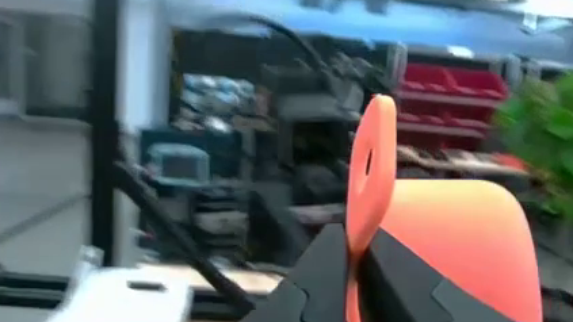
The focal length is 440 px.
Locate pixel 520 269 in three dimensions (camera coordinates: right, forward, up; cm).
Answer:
(6.2, 11.3, -2.9)

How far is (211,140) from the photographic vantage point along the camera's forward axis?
266.9cm

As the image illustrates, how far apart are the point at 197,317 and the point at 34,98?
4836 millimetres

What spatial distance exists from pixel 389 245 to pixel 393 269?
0.013m

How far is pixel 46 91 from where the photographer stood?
15.425 feet

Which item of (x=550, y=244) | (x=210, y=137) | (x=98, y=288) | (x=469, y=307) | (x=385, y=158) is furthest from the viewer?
(x=550, y=244)

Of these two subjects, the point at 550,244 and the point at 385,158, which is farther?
the point at 550,244

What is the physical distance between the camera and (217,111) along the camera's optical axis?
2.778 m

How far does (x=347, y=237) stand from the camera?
94 millimetres

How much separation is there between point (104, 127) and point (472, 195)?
0.588 meters

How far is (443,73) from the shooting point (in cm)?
429.0

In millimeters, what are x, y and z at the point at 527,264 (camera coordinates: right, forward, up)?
(64, 114, -28)

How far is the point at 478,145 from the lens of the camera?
14.264ft

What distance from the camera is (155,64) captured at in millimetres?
4869

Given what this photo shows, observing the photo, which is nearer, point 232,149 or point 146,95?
point 232,149

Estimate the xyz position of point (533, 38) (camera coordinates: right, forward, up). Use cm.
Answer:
(260.2, 452.7, 129.3)

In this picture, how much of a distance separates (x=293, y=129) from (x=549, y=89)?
0.375m

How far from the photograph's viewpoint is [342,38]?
4740mm

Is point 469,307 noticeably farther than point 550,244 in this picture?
No

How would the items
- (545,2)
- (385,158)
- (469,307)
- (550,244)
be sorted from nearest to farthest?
(469,307), (385,158), (550,244), (545,2)

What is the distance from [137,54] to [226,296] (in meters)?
4.687

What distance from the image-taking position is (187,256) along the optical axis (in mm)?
658

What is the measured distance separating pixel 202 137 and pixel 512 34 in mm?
3673
